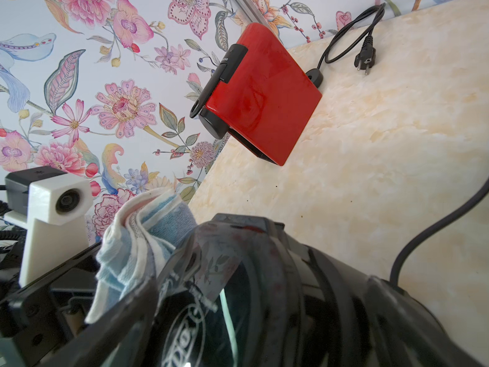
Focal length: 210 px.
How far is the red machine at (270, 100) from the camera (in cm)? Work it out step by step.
Actual span ~ 21.0 cm
Opposite edges: (217, 67), (306, 123)
Span in the image = sqrt((306 - 217)**2 + (123 - 67)**2) = 105 px
Depth = focal length * actual span / span in the image = 210 * 21.0 / 105 = 42.0 cm
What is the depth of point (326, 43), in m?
0.553
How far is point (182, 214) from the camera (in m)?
0.165
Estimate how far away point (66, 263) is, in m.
0.178
